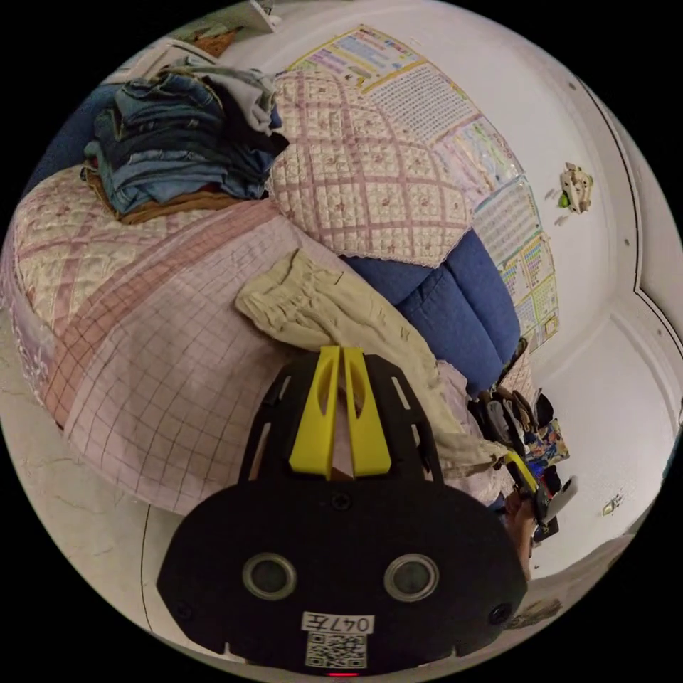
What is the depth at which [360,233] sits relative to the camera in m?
0.956

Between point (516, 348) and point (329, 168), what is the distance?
265.7 centimetres

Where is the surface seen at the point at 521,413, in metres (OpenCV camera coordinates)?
(1.335, 0.490, 1.122)

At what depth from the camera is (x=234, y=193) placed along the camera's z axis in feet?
1.991

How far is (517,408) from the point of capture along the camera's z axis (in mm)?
1170

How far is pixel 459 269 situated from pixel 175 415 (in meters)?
1.646

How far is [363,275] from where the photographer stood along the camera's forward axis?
3.766 feet

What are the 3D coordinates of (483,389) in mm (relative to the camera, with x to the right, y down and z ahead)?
(1536, 448, 1896)

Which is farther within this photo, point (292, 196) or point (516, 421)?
point (516, 421)

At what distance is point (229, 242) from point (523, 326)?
354.7cm

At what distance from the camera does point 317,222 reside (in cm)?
91.3

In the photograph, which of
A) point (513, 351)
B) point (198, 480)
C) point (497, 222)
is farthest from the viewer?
point (513, 351)

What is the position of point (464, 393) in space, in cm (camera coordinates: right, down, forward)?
(106.0, 38.9, 157.0)

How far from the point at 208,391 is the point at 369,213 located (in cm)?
105.8

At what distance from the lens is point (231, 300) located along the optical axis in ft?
1.344

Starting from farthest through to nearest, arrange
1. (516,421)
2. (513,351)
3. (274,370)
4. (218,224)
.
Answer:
(513,351) > (516,421) > (218,224) > (274,370)

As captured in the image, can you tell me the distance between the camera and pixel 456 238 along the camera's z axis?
43.68 inches

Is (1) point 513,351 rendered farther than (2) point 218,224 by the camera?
Yes

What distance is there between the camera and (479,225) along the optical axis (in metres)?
1.510

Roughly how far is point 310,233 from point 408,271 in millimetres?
625

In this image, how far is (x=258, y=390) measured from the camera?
0.350 metres

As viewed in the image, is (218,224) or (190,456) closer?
(190,456)

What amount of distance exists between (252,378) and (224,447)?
13.9 cm
